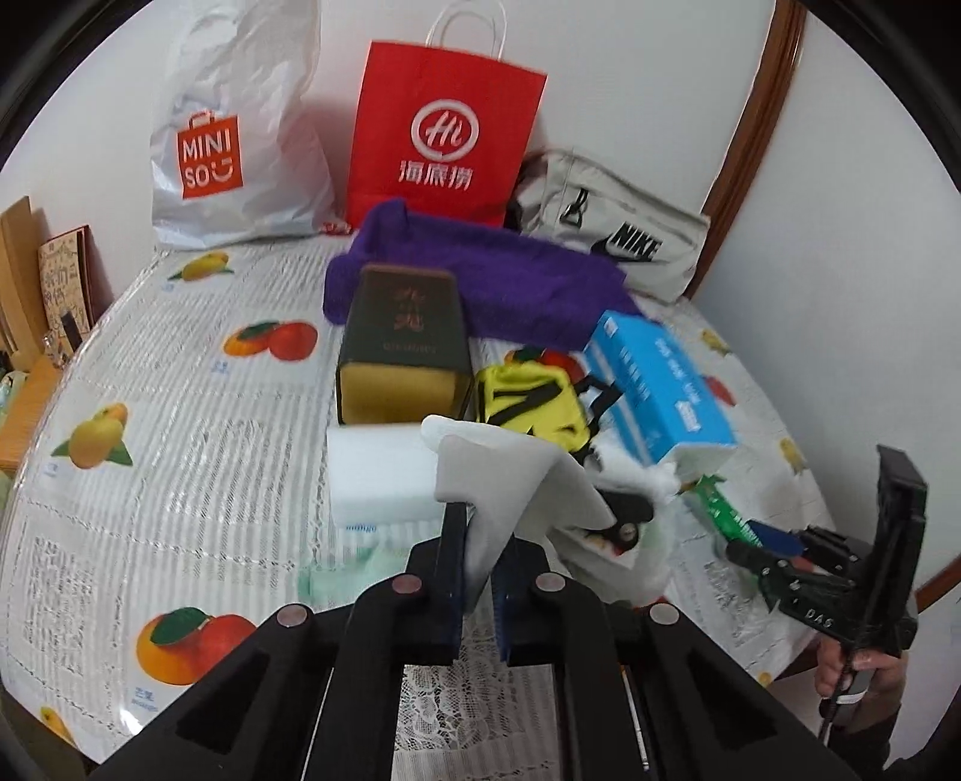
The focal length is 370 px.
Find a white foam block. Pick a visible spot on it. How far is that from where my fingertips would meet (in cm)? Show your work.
Where the fingertips would meet: pixel (473, 513), depth ≈ 13.1 cm
White foam block: pixel (378, 475), depth ≈ 18.2 cm
Ahead = object depth − fingertip depth = 18.2 − 13.1 = 5.1 cm
Right of the fingertips ≈ -4.9 cm
Down from the fingertips ≈ -0.5 cm
Distance = √(ahead² + right² + down²) = √(5.1² + (-4.9)² + (-0.5)²) = 7.1 cm
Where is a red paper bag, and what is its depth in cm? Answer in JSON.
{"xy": [444, 121], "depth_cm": 34.8}
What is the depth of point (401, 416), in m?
0.231
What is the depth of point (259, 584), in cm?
15.5
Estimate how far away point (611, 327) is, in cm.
31.4
